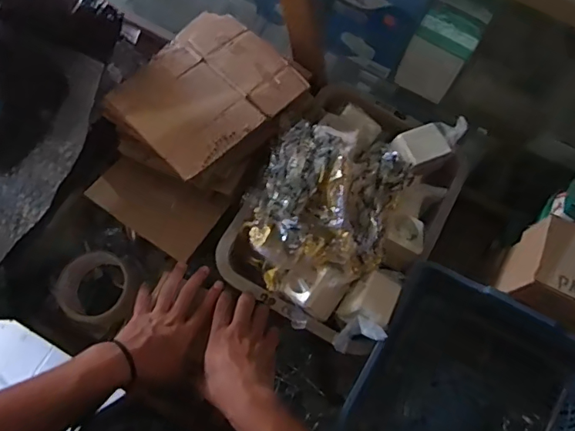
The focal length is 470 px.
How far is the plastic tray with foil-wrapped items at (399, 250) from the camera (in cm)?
57.7
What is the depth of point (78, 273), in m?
0.570
